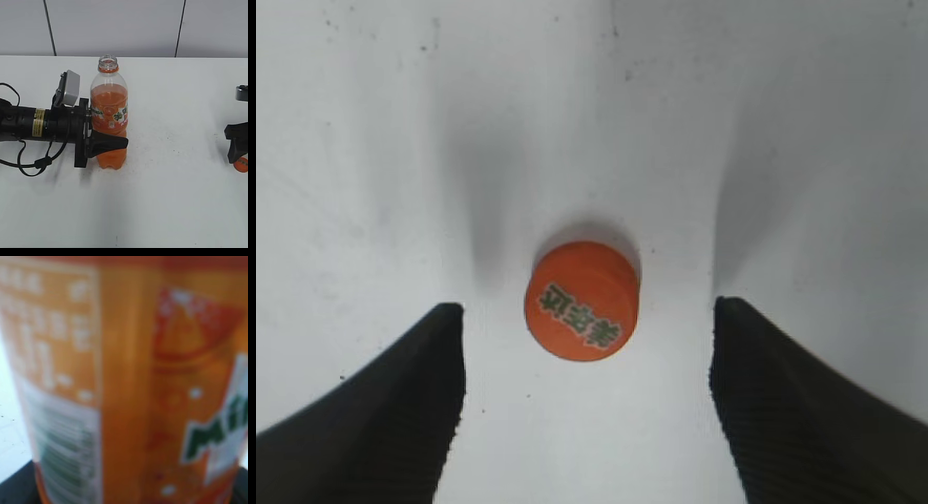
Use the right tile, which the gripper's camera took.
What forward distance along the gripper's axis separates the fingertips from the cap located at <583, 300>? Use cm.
0.7 cm
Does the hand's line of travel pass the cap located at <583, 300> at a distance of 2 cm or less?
yes
